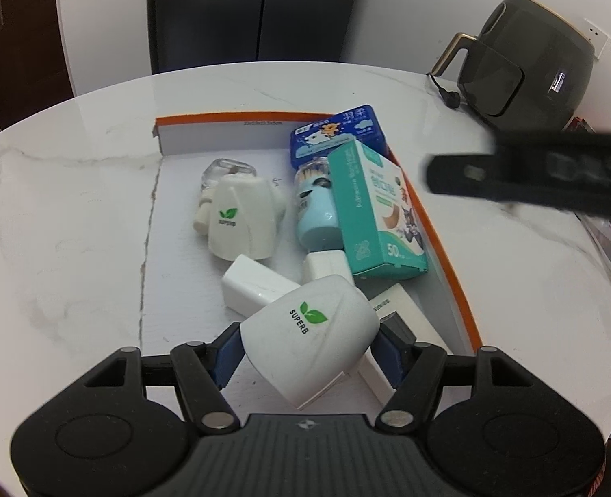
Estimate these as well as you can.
closer: the surface at [395, 359] or the surface at [163, 150]: the surface at [395, 359]
closer: the surface at [127, 37] or the surface at [323, 214]: the surface at [323, 214]
closer: the surface at [425, 268] or the surface at [326, 133]: the surface at [425, 268]
the surface at [163, 150]–the surface at [87, 328] distance: 19.5 centimeters
